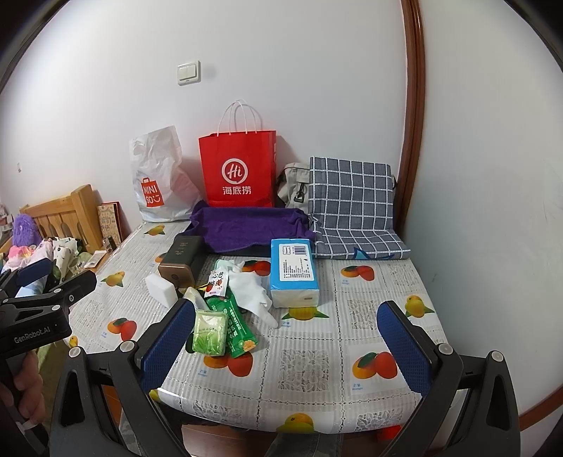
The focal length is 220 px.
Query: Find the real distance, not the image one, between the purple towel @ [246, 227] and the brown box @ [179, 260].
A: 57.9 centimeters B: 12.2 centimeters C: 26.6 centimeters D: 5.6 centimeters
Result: C
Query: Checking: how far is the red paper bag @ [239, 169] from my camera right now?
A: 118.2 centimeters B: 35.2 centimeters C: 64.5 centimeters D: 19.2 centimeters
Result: C
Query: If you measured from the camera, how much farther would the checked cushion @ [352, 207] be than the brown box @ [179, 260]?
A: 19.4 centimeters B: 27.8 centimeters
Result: A
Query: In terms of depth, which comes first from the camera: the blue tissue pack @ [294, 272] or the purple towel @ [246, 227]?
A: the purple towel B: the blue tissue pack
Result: B
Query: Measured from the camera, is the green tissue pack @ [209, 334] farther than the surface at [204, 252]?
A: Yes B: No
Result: B
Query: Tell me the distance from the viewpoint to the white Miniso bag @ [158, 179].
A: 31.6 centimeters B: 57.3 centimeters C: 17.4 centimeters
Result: B
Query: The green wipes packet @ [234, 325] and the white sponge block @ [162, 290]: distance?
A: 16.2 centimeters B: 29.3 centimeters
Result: A
